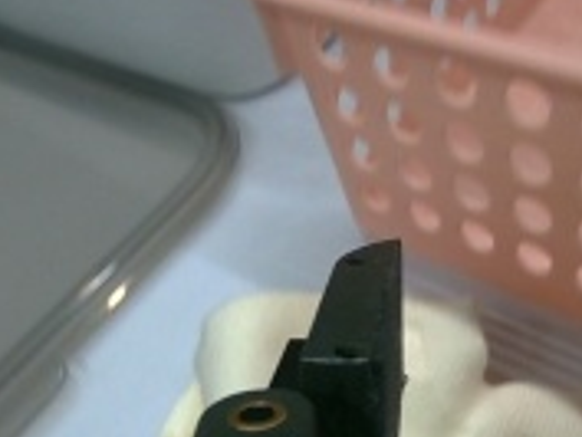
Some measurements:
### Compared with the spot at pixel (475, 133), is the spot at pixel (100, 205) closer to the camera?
Nope.

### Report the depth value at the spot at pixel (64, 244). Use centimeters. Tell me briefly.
23.2 cm or so.

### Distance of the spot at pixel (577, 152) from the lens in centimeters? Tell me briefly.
About 12.2 cm from the camera.

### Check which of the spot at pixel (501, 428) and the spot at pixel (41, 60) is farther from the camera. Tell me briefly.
Probably the spot at pixel (41, 60).

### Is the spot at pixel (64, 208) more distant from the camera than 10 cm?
Yep.

